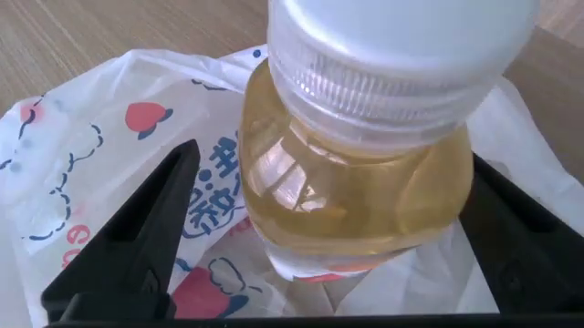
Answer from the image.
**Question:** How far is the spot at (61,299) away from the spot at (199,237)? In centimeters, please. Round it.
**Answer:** Approximately 12 centimeters

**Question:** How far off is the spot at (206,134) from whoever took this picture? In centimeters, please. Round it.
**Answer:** Approximately 19 centimeters

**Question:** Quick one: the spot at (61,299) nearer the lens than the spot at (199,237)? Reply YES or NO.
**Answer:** YES

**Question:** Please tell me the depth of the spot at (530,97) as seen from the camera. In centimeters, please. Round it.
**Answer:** Approximately 25 centimeters

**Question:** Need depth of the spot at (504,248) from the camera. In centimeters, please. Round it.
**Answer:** Approximately 8 centimeters

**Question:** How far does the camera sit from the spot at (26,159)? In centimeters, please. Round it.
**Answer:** Approximately 14 centimeters

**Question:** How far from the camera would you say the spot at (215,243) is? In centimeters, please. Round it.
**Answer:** Approximately 18 centimeters

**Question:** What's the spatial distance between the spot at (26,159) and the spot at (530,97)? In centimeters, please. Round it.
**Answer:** Approximately 35 centimeters

